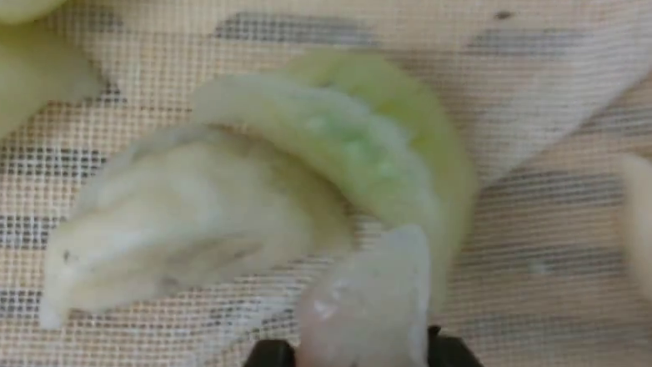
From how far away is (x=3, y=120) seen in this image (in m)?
0.14

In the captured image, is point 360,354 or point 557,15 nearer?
point 360,354

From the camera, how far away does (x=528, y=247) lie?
16.5 cm

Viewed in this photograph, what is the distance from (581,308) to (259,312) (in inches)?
2.79

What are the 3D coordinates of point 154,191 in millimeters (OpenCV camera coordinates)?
(-32, 1, 139)

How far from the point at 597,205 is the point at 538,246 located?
0.051 feet

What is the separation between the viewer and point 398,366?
0.10 m

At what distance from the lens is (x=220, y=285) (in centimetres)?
16.1

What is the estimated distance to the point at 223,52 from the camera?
0.500 feet

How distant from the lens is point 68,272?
140 millimetres

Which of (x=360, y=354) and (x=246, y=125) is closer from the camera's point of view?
(x=360, y=354)

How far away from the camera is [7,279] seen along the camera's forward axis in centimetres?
15.7

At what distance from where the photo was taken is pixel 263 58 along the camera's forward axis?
15.3 cm

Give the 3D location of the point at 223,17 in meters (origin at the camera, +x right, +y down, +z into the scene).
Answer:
(-0.021, -0.033, 0.152)

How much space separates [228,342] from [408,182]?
56mm

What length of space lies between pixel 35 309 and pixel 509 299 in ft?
0.33

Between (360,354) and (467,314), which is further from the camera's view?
(467,314)

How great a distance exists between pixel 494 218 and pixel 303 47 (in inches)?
2.16

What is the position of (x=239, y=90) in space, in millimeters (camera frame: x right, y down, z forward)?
(-17, -18, 145)

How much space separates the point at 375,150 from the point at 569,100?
0.166 ft

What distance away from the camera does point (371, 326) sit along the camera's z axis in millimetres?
98
